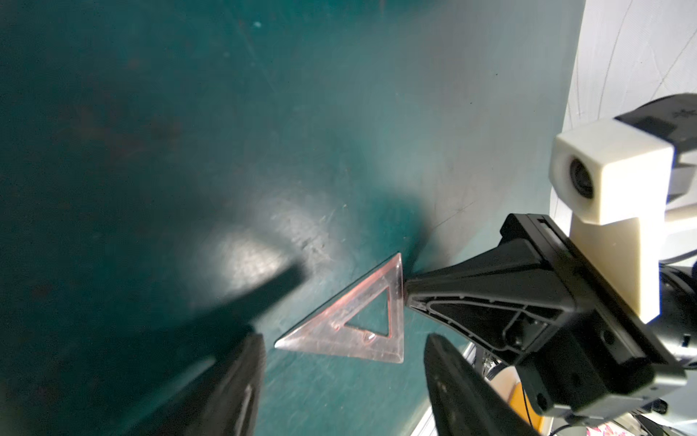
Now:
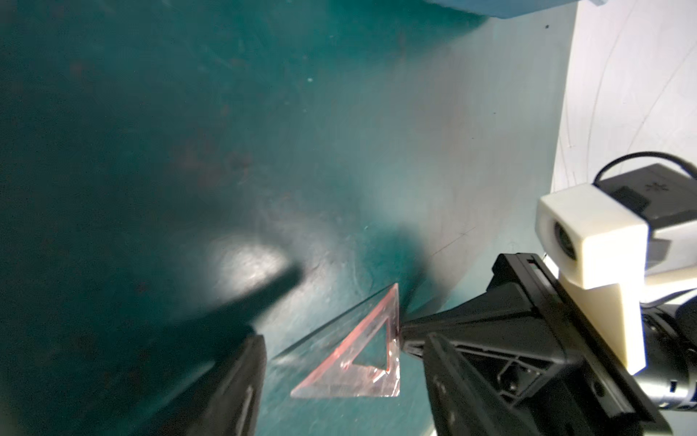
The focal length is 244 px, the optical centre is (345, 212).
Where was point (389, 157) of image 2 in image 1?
[370, 125]
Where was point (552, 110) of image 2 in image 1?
[561, 73]
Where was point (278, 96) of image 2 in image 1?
[214, 45]
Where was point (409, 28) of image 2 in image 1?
out of view
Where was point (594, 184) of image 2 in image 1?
moved
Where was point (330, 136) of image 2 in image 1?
[291, 98]
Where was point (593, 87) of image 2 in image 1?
[608, 45]
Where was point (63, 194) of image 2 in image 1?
out of view
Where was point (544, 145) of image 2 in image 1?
[551, 112]
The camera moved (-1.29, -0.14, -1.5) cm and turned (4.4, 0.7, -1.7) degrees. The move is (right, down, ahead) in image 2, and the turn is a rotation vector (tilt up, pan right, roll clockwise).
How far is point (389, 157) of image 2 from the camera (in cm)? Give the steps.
Same point in image 1: (370, 125)
Lens distortion: small
With the camera's turn undone = (370, 125) rotated by (-4.4, -0.7, 1.7) degrees = (369, 146)
Shift in x = 369 - 389 = -20 px
Pixels from centre = 369 - 345 = 24 px
Depth = (focal length · move right - pixels from centre · move ahead) / shift = (244 · (-1.29) - 24 · (-1.5)) / (-20) = (-314.76 - (-36)) / (-20) = -278.76 / (-20) = 13.9 cm
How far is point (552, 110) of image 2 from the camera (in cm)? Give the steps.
Same point in image 1: (561, 73)
Lens distortion: small, but non-square pixels can throw off triangulation
Depth by eye ≈ 38.6 cm
